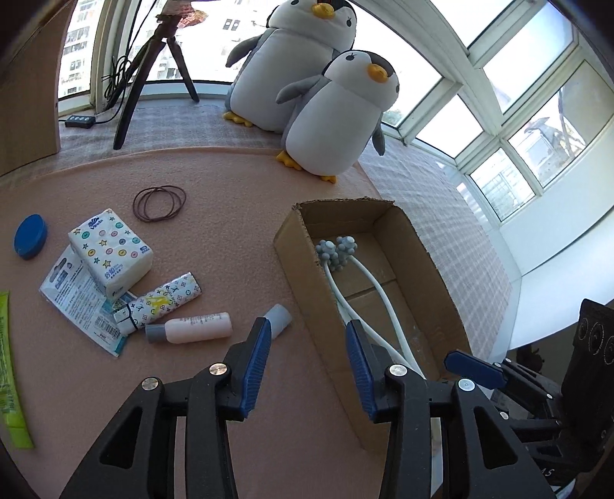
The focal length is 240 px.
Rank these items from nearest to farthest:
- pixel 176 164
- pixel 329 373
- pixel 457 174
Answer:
pixel 329 373 < pixel 176 164 < pixel 457 174

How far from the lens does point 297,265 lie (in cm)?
21.6

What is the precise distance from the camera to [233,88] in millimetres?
301

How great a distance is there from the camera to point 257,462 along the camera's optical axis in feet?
0.46

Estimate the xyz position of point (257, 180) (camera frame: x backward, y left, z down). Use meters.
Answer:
(-0.290, 0.067, -0.107)

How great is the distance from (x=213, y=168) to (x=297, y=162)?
12.2cm

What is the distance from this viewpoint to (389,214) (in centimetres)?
30.6

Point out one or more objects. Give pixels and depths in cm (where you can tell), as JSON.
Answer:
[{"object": "green packet", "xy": [9, 372]}, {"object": "patterned tube", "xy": [159, 301], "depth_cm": 16.0}, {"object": "flat sachet", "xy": [82, 303]}, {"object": "tissue pack", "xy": [109, 251], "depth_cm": 13.7}, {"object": "blue lid", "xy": [30, 236]}, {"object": "pink bottle", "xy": [190, 327], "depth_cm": 15.9}]

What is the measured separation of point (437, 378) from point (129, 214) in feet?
1.39

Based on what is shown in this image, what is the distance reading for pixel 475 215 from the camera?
79.8 cm

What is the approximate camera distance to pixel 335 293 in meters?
0.20

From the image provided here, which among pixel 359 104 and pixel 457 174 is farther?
pixel 457 174

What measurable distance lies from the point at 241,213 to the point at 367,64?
0.24 metres

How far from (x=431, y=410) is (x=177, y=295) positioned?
7.38 inches

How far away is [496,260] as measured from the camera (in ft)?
2.27

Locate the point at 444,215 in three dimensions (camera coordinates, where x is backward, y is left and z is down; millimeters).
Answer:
(-562, -371, -128)

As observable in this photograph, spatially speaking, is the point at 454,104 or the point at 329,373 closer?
the point at 329,373

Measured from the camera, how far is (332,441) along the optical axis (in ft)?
0.57
